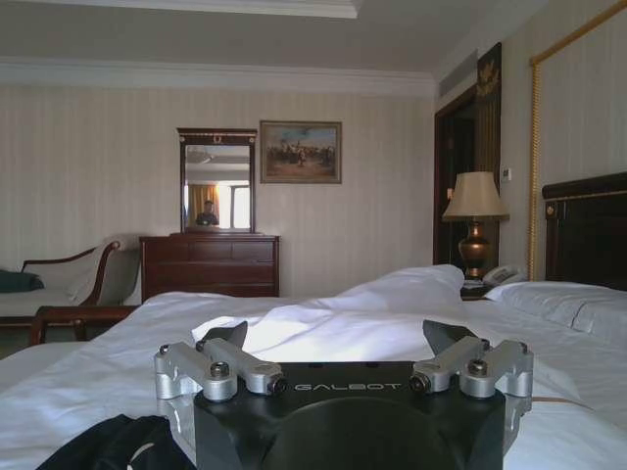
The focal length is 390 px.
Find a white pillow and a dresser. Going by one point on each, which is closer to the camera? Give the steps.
White pillow: pixel (589, 308), depth ≈ 139.4 cm
Dresser: pixel (236, 264), depth ≈ 323.5 cm
Compare the depths: 139.4 < 323.5
Closer: white pillow
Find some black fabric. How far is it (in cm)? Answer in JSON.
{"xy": [120, 443], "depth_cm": 51.1}
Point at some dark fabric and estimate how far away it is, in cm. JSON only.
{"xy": [33, 283], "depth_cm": 330.9}
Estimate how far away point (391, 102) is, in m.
3.78
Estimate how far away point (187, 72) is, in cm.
359.3
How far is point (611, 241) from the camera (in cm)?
173.4
